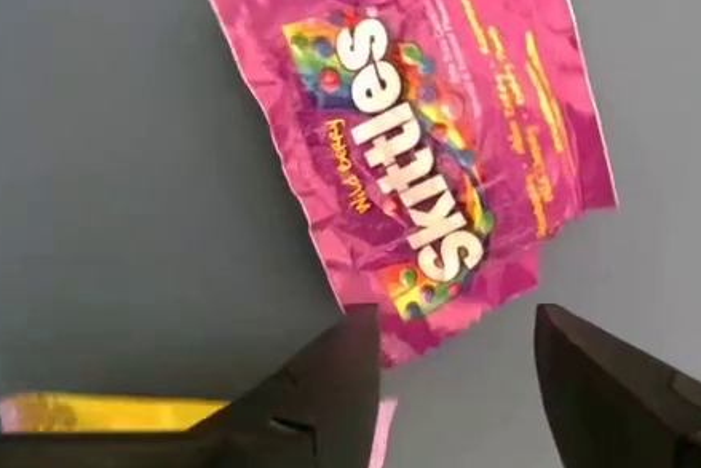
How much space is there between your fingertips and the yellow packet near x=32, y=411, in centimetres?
Estimated at 8.8 centimetres.
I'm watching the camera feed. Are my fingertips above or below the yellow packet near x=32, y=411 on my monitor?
The fingertips appear above the yellow packet near x=32, y=411 in the picture.
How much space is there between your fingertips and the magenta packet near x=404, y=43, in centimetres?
Estimated at 5.8 centimetres.
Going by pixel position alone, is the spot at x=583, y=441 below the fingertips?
Yes.
